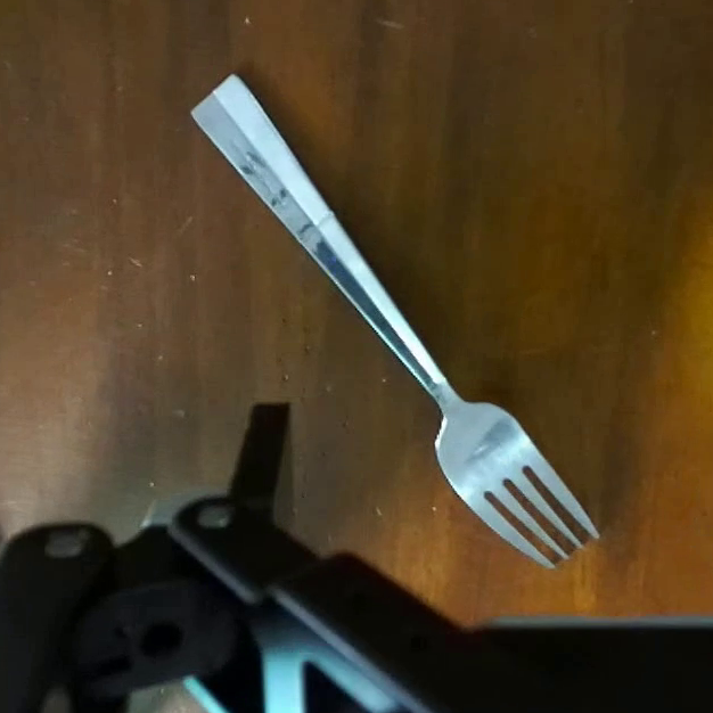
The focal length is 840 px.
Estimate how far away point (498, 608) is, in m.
0.278
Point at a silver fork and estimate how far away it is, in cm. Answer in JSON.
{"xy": [488, 451], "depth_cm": 26.5}
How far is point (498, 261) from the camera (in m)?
0.257
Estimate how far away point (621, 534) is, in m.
0.270
